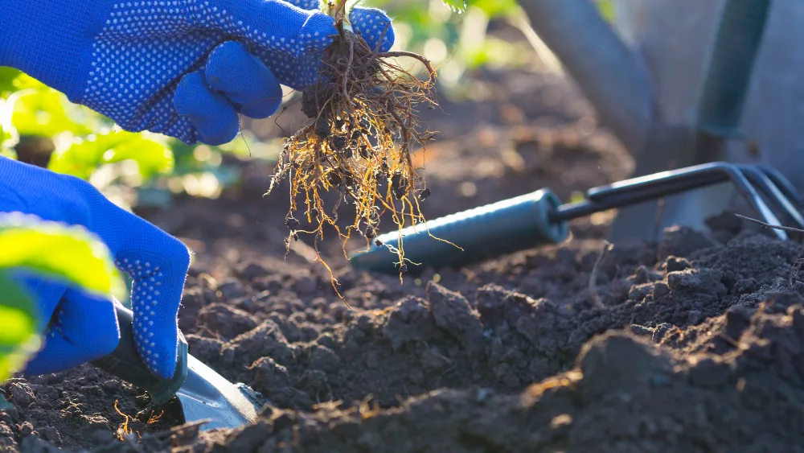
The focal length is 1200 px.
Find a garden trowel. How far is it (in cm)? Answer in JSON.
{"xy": [184, 383], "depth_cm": 55.7}
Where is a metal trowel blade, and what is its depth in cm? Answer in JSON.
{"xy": [215, 399], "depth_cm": 55.6}
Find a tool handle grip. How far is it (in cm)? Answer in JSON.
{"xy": [470, 236], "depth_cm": 71.2}
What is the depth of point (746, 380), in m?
0.450
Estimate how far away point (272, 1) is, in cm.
57.0
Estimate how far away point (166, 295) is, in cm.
53.9
